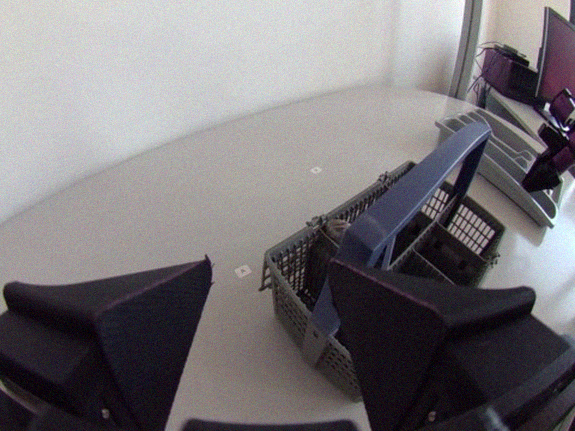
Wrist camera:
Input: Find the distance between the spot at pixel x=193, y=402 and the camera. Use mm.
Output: 218 mm.
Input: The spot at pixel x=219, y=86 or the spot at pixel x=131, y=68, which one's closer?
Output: The spot at pixel x=131, y=68.
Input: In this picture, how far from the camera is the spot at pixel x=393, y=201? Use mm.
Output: 124 mm.
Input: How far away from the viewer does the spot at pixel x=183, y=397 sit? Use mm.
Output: 220 mm.
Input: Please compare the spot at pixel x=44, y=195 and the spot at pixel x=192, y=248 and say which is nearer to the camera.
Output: The spot at pixel x=192, y=248.
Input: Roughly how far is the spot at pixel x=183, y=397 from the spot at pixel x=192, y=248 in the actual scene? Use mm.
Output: 202 mm.
